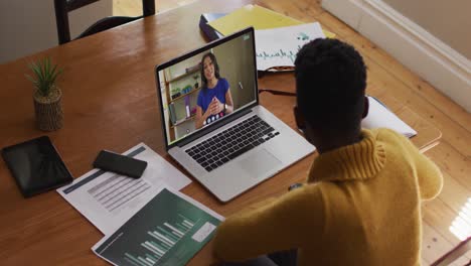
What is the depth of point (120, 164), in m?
1.56
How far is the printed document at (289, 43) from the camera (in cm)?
199.2
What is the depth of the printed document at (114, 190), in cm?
150.9
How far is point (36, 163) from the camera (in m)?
1.53
